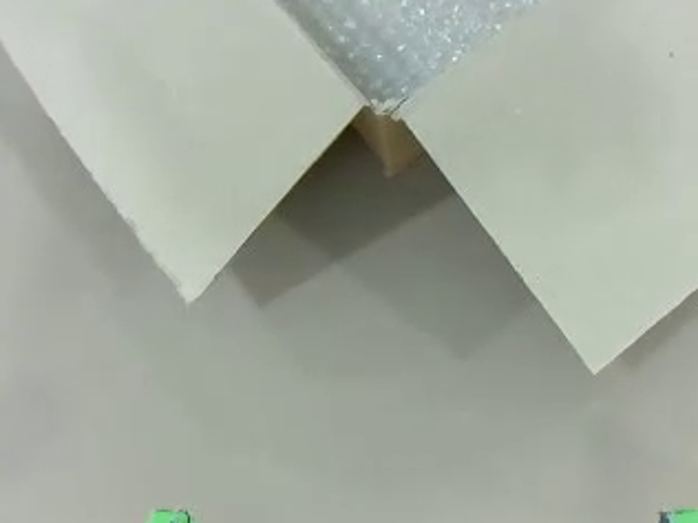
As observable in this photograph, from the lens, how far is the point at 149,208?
32.4 cm

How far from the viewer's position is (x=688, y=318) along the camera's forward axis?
13.90 inches

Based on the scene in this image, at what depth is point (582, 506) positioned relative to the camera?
0.347 metres

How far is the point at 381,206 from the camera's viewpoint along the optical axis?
37.8 centimetres

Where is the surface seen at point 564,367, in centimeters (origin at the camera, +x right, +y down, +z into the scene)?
(9.9, 4.8, 35.7)

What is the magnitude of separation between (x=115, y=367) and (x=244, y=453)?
0.254ft

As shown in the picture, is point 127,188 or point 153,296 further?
point 153,296

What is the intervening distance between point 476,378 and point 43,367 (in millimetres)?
218

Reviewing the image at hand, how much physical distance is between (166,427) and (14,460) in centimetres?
8.9

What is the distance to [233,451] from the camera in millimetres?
371

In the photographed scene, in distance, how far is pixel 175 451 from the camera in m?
0.374

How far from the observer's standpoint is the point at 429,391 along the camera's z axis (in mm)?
363

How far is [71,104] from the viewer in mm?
333

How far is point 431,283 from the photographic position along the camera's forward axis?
0.370 meters

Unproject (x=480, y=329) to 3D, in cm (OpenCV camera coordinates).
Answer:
(6.1, 3.1, 36.4)

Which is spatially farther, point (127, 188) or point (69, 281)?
point (69, 281)

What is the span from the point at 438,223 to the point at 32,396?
223 millimetres

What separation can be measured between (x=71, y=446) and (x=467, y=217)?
22.6cm

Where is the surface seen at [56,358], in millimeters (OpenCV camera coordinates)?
(-150, 47, 388)

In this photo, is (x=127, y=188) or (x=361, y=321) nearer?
(x=127, y=188)

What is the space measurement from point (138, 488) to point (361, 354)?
13.0 centimetres
